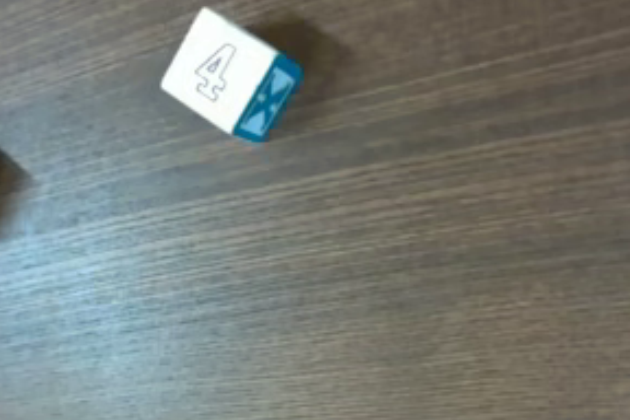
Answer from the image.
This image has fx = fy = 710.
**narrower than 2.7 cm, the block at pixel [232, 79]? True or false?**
False.

